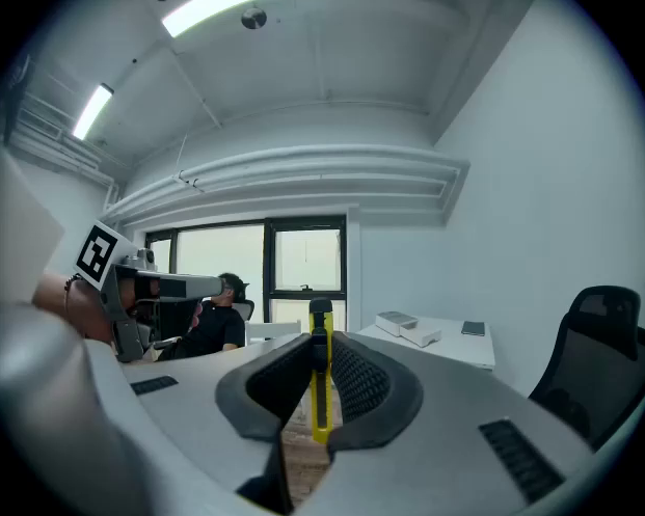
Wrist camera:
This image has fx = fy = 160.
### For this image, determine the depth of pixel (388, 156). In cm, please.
98.7

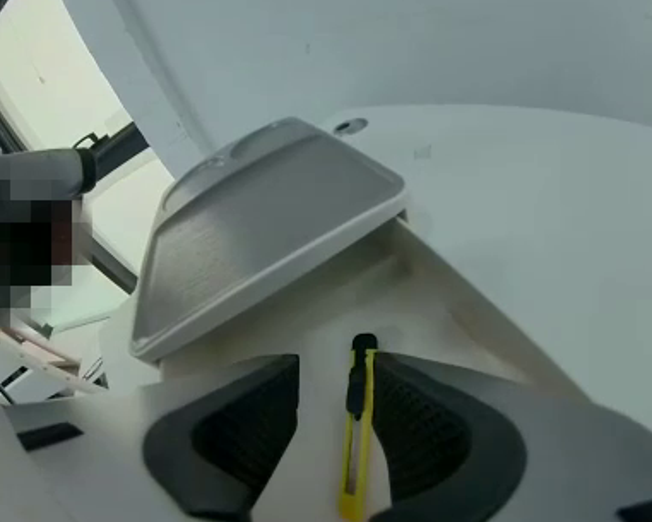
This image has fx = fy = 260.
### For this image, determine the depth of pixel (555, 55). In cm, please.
37.8

